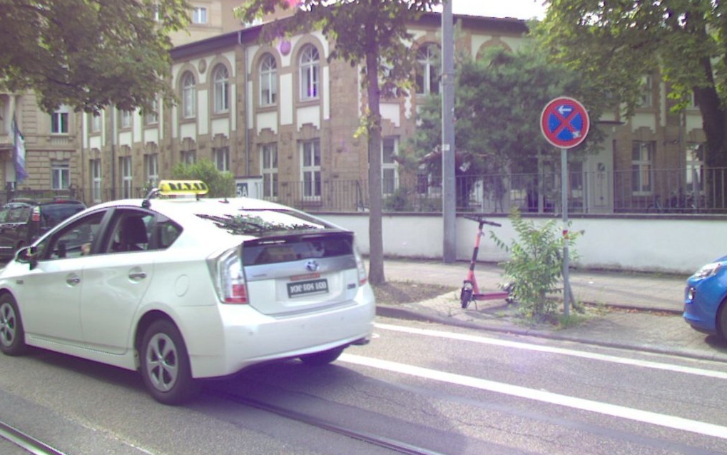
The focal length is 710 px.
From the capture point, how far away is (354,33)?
1072 cm

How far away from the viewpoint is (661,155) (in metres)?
30.0

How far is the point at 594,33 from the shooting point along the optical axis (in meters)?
23.4

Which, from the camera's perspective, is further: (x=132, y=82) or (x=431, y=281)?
(x=132, y=82)

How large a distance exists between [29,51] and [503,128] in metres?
13.1

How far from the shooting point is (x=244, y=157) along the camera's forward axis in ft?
94.8

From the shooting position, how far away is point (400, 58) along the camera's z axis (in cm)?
1059

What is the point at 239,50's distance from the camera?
28.9 metres

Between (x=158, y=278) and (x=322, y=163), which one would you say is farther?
(x=322, y=163)

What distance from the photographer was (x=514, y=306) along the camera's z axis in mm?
8773

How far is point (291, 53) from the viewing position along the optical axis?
2701 centimetres

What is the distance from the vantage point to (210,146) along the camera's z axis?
101 feet

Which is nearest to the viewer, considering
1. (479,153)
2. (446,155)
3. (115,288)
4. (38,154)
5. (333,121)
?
(115,288)

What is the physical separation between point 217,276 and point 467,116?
15733mm

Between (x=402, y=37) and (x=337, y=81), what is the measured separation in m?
14.7

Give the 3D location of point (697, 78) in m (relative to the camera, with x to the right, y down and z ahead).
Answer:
(8.85, -3.82, 18.61)

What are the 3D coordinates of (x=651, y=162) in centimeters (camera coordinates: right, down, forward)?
(1230, -270, 3016)

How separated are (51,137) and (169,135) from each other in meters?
18.5

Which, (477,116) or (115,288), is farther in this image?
(477,116)

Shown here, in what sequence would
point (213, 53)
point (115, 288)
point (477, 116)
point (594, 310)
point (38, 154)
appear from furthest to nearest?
point (38, 154), point (213, 53), point (477, 116), point (594, 310), point (115, 288)

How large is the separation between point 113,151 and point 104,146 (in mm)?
887

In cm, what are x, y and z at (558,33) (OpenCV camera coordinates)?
(577, -554, 2071)

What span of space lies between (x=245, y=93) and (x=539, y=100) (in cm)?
1353
